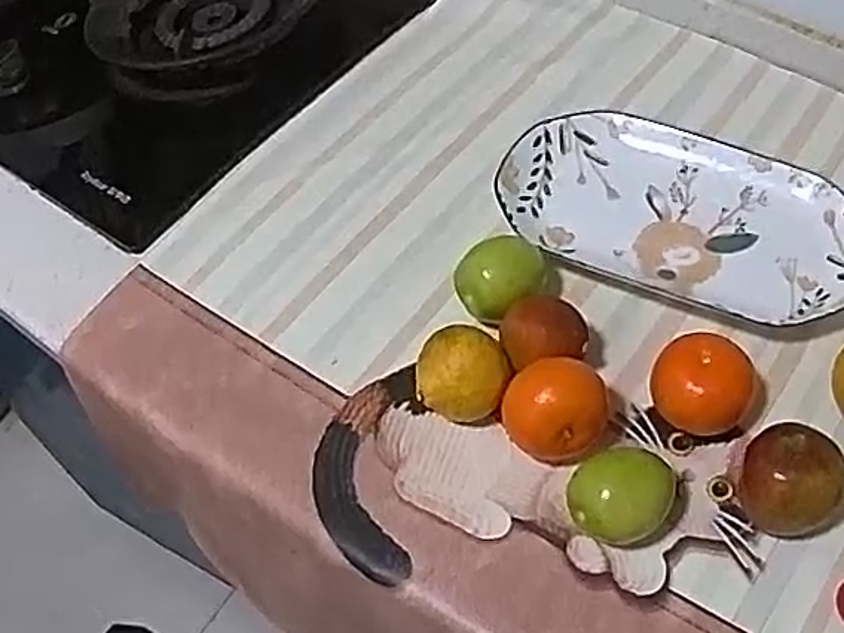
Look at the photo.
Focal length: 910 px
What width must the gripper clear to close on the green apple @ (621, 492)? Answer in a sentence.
The breadth of the green apple @ (621, 492) is about 6.1 centimeters.

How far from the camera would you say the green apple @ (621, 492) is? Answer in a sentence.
The distance between the camera and the green apple @ (621, 492) comes out to 49.8 centimeters.

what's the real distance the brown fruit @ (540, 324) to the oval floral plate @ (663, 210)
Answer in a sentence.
The brown fruit @ (540, 324) and the oval floral plate @ (663, 210) sit about 16.7 centimeters from each other.

